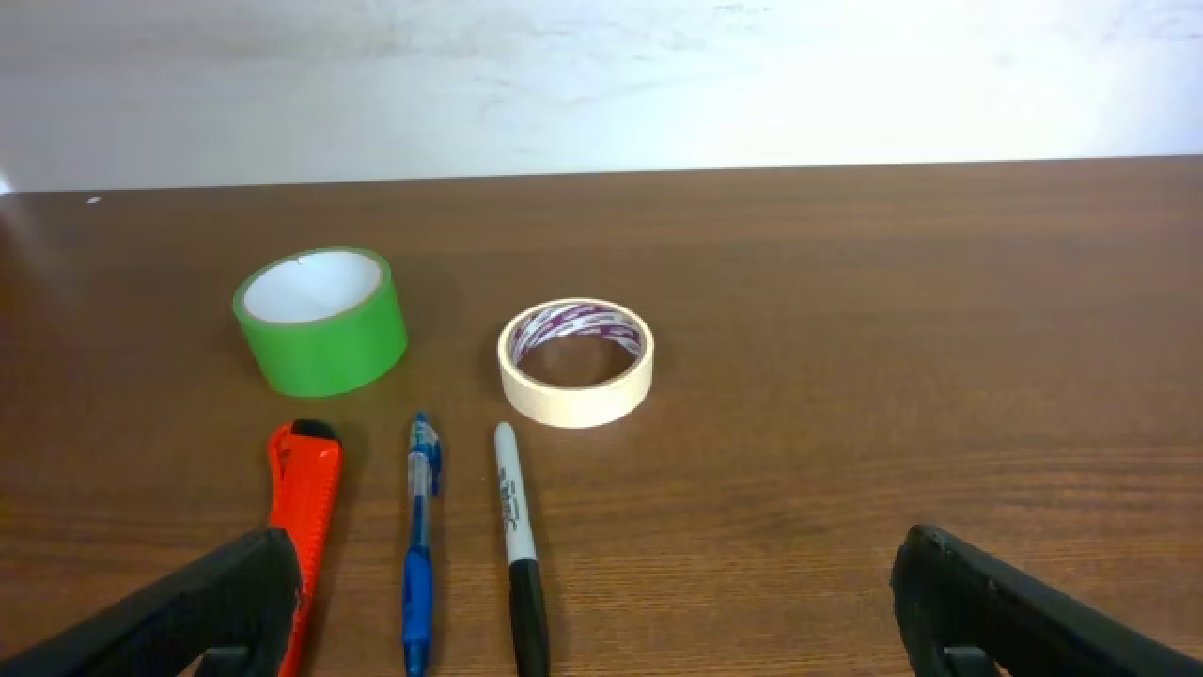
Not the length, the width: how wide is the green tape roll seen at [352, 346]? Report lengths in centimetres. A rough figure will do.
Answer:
8
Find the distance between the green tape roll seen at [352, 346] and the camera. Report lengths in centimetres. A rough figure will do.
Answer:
34
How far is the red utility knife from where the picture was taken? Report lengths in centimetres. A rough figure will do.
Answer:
30
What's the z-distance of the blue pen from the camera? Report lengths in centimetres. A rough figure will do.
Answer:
32
